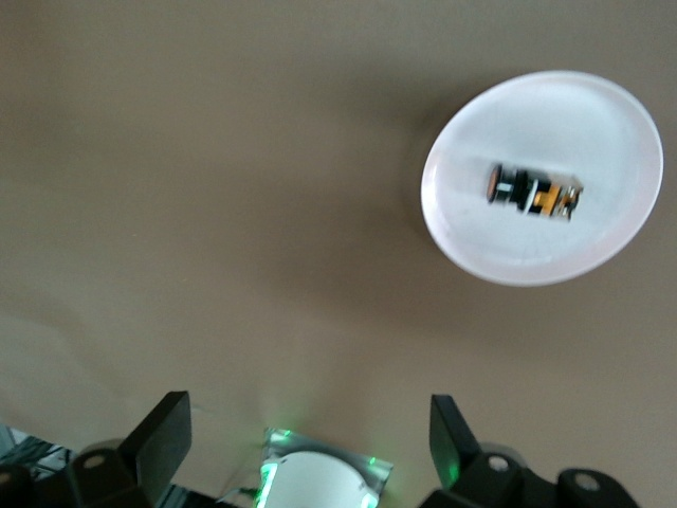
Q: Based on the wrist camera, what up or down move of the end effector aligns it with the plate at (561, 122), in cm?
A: Up by 14.7 centimeters
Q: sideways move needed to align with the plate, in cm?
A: Right by 18.9 centimeters
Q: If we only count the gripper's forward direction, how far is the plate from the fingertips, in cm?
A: 17.8 centimeters
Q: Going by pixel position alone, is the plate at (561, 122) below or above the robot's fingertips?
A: Above
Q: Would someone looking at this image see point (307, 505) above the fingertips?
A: No
